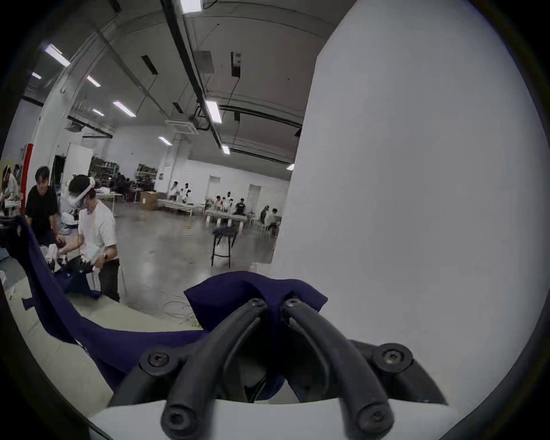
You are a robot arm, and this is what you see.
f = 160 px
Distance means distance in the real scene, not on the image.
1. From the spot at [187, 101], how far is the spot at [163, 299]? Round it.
The distance is about 7.8 metres.
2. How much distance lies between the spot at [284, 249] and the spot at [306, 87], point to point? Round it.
My estimate is 5.5 metres.
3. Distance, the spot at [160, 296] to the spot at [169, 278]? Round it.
It comes to 0.5 metres.
